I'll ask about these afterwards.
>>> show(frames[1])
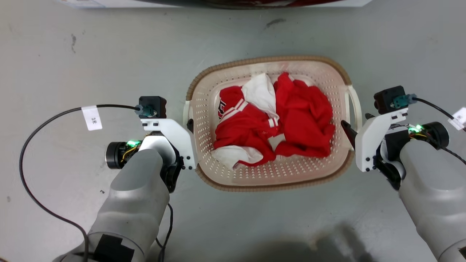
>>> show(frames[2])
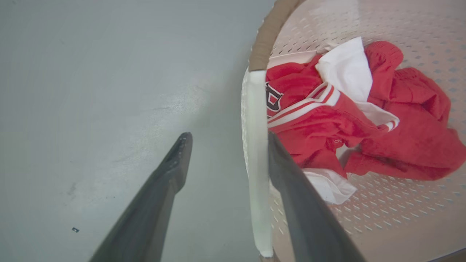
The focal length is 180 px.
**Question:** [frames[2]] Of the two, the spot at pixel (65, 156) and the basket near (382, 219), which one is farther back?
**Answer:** spot at pixel (65, 156)

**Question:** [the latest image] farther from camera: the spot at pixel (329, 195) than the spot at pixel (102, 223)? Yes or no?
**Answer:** no

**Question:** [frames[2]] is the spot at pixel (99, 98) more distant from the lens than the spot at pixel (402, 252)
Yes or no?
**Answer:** yes

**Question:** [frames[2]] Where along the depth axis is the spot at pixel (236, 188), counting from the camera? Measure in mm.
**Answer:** 294

